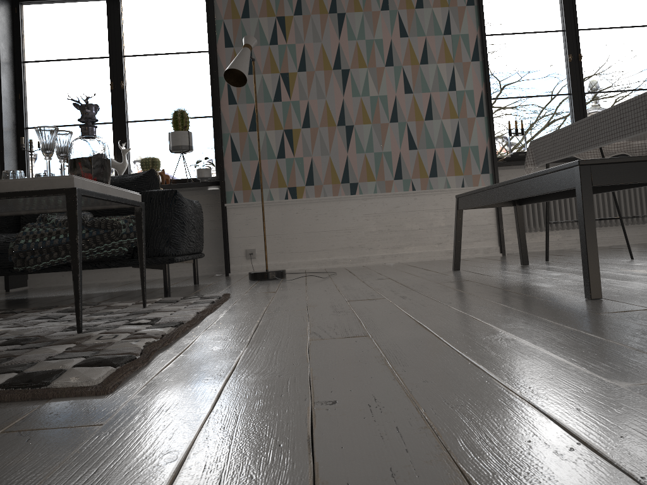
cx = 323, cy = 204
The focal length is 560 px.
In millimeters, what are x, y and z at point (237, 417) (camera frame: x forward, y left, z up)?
(838, 128, -319)

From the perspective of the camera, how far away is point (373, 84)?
15.7 ft

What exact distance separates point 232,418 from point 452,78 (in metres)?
4.40

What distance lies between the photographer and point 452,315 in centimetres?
167

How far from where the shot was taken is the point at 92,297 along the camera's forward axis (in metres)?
3.36

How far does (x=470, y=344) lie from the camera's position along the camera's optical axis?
1239 mm

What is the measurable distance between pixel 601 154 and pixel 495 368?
2935mm

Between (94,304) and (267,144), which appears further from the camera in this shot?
(267,144)

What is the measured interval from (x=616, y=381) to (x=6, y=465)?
0.89 meters

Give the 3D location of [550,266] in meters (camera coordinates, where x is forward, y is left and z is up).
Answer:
(3.23, -1.31, -0.36)

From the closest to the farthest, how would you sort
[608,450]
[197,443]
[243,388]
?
[608,450], [197,443], [243,388]

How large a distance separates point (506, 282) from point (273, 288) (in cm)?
122

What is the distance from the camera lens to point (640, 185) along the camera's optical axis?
84.9 inches

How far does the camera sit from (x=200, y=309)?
213cm

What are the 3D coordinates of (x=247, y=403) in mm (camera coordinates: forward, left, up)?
(904, 123, -323)

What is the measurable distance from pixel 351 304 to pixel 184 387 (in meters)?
1.17

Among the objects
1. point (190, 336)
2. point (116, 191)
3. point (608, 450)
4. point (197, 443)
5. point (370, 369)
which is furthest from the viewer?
point (116, 191)

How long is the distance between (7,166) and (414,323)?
4.26m

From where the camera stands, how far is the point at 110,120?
3558 cm

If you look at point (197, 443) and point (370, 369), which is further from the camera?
point (370, 369)

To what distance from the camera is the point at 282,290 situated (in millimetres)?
2912

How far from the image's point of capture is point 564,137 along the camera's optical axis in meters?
3.15

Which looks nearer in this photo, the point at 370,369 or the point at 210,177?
the point at 370,369
